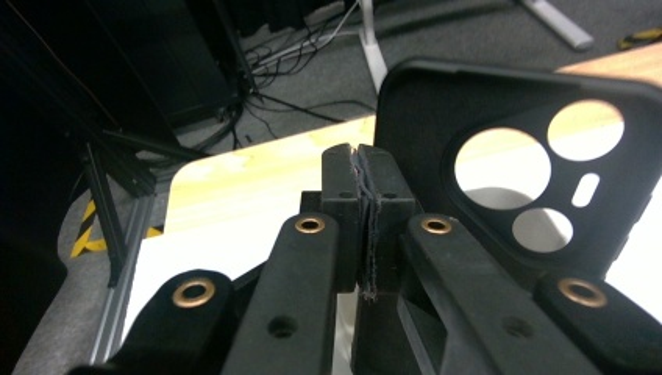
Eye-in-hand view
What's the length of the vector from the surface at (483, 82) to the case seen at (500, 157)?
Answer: 18.8 centimetres
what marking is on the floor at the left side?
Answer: There's yellow and black striped tape on the floor.
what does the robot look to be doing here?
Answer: Handling a phone case
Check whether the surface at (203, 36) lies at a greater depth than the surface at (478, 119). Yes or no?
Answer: yes
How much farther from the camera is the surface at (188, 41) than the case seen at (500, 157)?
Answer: 88.8 centimetres
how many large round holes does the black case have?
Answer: It has three large round holes.
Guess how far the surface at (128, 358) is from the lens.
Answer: 4.9 centimetres
